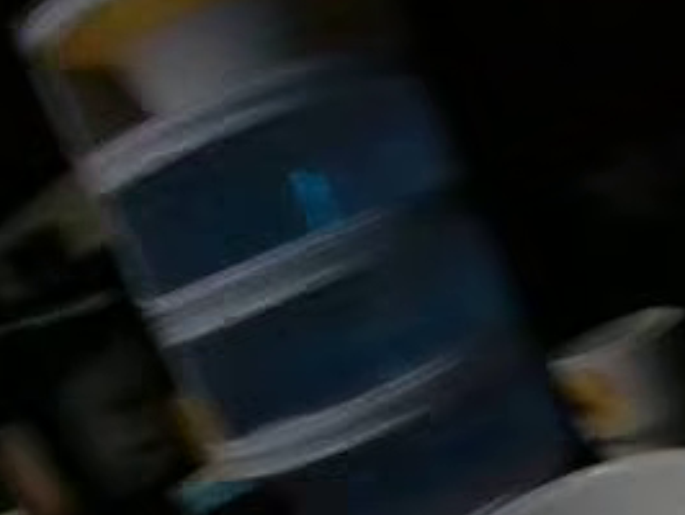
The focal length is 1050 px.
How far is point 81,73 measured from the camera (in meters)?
0.704

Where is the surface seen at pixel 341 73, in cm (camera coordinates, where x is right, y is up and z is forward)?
(0.1, 11.1, 63.8)

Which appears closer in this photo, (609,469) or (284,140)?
(609,469)

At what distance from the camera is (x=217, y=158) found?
0.655 metres

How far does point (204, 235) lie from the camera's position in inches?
27.00

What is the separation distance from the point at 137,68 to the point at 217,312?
0.526ft

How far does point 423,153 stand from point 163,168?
0.534 ft

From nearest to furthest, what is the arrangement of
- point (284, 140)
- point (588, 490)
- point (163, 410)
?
point (588, 490) < point (284, 140) < point (163, 410)

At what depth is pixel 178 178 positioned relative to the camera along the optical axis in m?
0.668

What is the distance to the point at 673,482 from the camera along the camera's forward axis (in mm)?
454

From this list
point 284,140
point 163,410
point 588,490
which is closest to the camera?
point 588,490

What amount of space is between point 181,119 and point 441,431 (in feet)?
0.813

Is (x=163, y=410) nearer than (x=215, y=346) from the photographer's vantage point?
No

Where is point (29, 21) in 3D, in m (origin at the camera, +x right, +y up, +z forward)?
(-0.192, 0.146, 0.685)

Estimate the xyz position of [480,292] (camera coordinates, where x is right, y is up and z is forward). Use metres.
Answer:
(0.093, -0.022, 0.684)

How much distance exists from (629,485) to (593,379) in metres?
0.165

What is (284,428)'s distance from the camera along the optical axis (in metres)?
0.671

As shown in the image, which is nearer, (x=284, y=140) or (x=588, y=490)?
(x=588, y=490)

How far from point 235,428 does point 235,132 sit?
198mm

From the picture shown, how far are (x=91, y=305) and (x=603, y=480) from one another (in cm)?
57.9

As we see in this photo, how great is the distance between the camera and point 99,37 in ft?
2.199

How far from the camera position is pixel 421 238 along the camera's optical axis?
0.657m

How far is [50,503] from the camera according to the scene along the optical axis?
2.968ft
